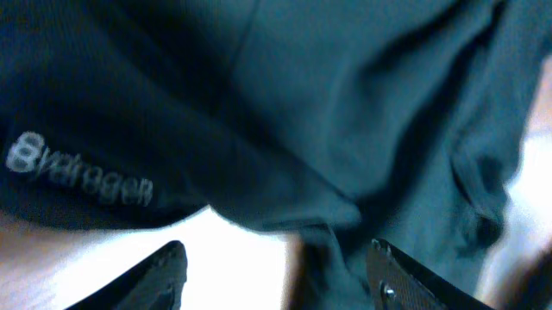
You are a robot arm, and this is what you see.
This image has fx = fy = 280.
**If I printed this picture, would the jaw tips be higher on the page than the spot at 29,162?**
No.

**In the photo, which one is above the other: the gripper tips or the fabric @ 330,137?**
In the photo, the fabric @ 330,137 is above the gripper tips.

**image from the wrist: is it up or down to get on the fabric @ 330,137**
Up from the camera's view.

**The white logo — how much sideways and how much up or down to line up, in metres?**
Translate 0.078 metres to the left and 0.031 metres up.

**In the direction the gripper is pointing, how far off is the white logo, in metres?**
Roughly 0.008 metres.

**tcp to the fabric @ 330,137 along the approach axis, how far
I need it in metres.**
Looks like 0.078 metres.

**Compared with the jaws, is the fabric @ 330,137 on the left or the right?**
Right, that's it.

